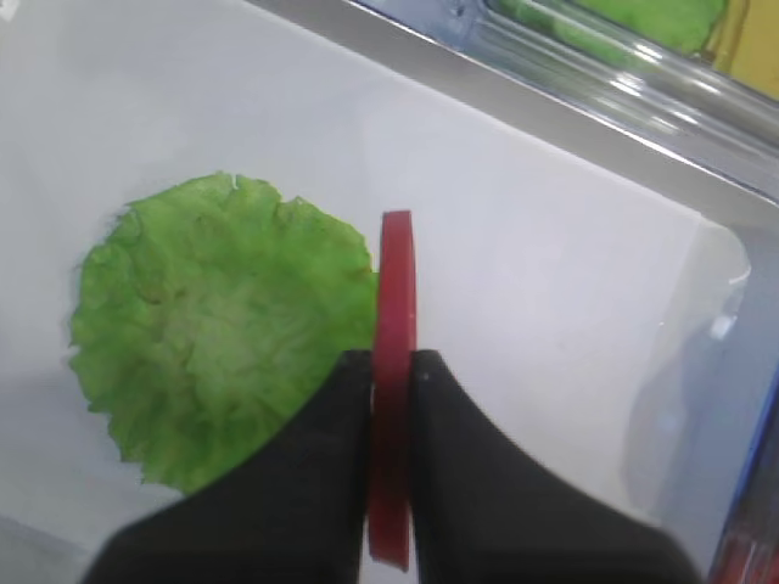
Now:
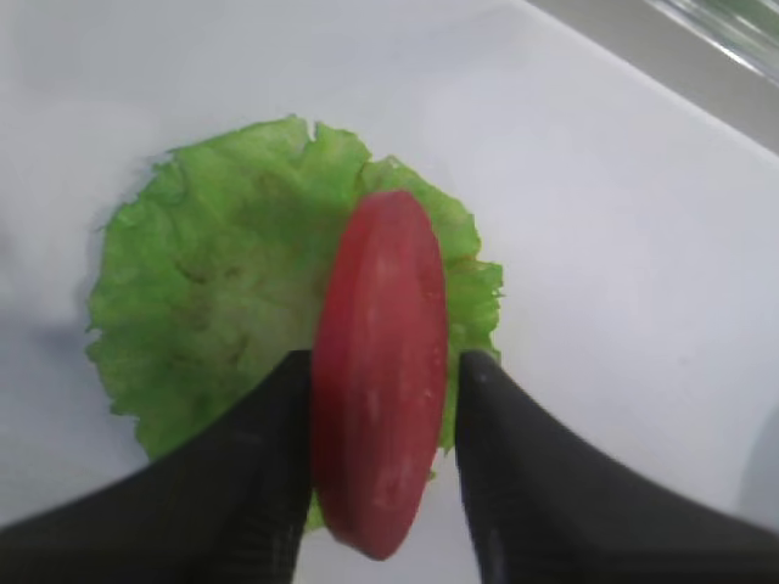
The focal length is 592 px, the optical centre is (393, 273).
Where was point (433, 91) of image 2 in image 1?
[338, 147]
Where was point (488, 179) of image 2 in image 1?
[387, 211]
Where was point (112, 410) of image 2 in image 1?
[89, 409]
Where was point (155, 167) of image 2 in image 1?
[118, 218]
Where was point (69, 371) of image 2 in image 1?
[57, 384]
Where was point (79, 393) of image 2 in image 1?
[65, 402]
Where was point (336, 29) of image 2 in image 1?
[258, 106]
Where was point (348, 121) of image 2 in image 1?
[271, 173]
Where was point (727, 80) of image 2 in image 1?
[564, 122]
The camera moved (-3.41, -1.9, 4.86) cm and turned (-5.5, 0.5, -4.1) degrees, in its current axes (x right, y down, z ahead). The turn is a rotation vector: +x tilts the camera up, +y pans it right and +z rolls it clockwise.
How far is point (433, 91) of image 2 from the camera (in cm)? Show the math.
Match in image 1: (338, 147)
Lens distortion: small
Corrected for the turn = (338, 147) rotated by (5.5, -0.5, 4.1) degrees = (343, 82)
Shift in x = 343 - 433 = -90 px
Pixels from centre = 343 - 393 = -50 px
Depth = (focal length × move right - pixels from centre × move ahead) / shift = (592 × (-3.41) - (-50) × 4.86) / (-90) = (-2018.72 - (-243)) / (-90) = -1775.72 / (-90) = 19.7 cm
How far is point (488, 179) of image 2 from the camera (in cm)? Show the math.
Match in image 1: (387, 211)
Lens distortion: small
Corrected for the turn = (387, 211) rotated by (5.5, -0.5, 4.1) degrees = (388, 152)
Shift in x = 388 - 488 = -100 px
Pixels from centre = 388 - 393 = -5 px
Depth = (focal length × move right - pixels from centre × move ahead) / shift = (592 × (-3.41) - (-5) × 4.86) / (-100) = (-2018.72 - (-24.3)) / (-100) = -1994.42 / (-100) = 19.9 cm
